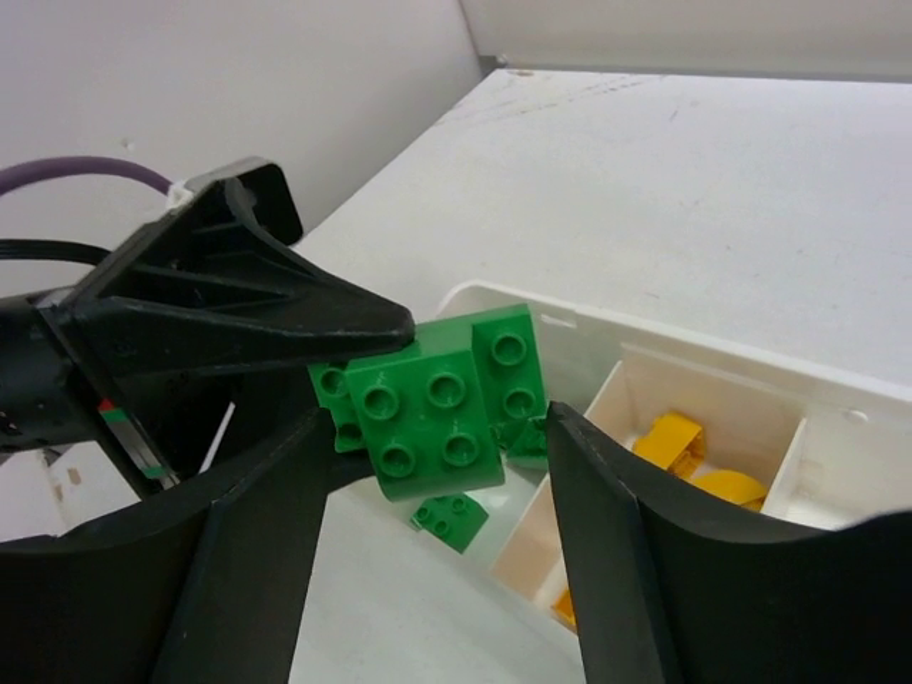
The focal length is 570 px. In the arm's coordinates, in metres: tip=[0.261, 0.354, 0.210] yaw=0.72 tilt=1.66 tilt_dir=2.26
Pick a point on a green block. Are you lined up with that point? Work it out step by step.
Green block: at (453, 519)
Spot straight below the gripper: (439, 418)
Offset right in the image ~ -0.061 m, ignoring height (the point only appears right of the landing spot because of the viewpoint)
Offset up in the image ~ 0.065 m, ignoring height (the point only appears below the landing spot because of the viewpoint)
Image right, in the arm's axes = (cos(yaw), sin(yaw)) = (cos(0.72), sin(0.72)) = (0.752, 0.659)
Image up, in the arm's axes = (-sin(yaw), cos(yaw)) = (-0.659, 0.752)
Move = offset right * image right + offset up * image up = -0.061 * (0.752, 0.659) + 0.065 * (-0.659, 0.752) = (-0.089, 0.009) m
Target = tip + move = (0.261, 0.354) + (-0.089, 0.009) = (0.172, 0.363) m
Distance to move = sqrt((-0.089)**2 + 0.009**2) = 0.089 m
Lined up (within 0.02 m)? 0.089 >= 0.02, so no
